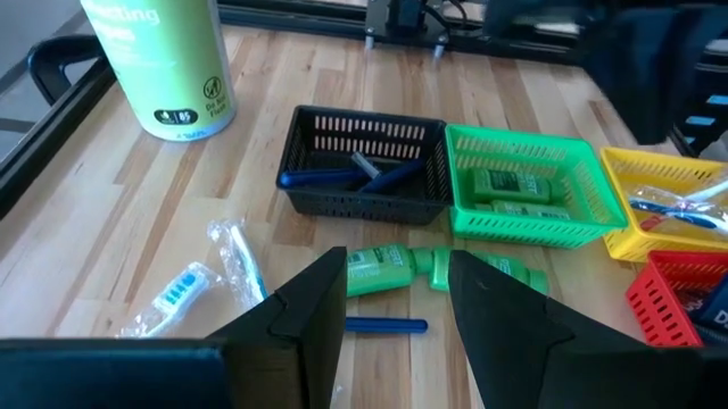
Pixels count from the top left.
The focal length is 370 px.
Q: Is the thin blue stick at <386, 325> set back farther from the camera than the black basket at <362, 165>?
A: No
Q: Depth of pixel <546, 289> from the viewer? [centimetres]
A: 31.1 cm
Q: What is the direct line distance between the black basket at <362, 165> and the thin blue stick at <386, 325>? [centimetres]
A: 16.3 cm
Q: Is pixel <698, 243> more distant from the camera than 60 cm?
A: No
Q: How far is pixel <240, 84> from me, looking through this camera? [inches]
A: 18.7 in
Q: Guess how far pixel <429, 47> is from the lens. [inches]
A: 22.1 in
